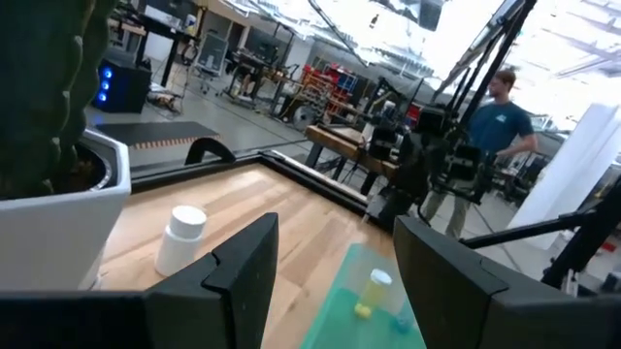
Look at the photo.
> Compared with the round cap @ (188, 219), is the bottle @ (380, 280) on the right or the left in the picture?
right
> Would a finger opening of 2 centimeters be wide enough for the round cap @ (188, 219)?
No
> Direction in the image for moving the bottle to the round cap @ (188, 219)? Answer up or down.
up
